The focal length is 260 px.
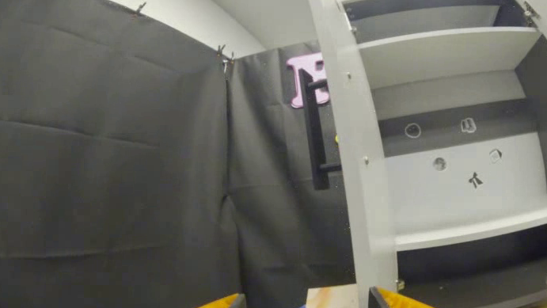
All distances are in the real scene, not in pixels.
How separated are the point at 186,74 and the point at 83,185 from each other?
78.1 centimetres

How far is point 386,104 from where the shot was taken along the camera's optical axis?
692 millimetres

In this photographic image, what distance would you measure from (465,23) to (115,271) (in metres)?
1.39

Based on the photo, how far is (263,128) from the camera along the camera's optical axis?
120.9 centimetres

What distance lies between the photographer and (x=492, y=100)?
1.707 feet

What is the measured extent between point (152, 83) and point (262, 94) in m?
0.56

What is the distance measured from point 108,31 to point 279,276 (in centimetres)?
143.8

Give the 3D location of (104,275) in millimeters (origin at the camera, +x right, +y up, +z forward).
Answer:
(-534, -402, 564)

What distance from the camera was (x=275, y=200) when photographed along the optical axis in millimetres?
1083

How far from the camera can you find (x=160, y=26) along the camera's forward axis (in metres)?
1.07

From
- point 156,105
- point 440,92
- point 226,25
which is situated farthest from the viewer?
point 226,25

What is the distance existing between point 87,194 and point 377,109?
93.9cm

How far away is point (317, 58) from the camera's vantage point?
1.24 meters

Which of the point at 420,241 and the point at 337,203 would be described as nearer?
the point at 420,241

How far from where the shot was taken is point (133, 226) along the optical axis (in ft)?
2.35

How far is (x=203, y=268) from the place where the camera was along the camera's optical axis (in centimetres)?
86.1

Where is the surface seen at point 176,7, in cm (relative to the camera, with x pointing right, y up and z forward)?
(-74.3, 122.6, 147.9)

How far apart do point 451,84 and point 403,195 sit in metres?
0.41

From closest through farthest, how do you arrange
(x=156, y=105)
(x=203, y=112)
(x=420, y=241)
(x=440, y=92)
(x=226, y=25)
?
(x=420, y=241) → (x=440, y=92) → (x=156, y=105) → (x=203, y=112) → (x=226, y=25)

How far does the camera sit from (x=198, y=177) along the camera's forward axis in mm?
1012

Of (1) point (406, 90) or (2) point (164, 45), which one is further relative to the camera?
(2) point (164, 45)

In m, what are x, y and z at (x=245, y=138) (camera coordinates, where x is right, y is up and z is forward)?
(-0.139, 0.088, 1.222)

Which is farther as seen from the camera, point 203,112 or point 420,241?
point 203,112
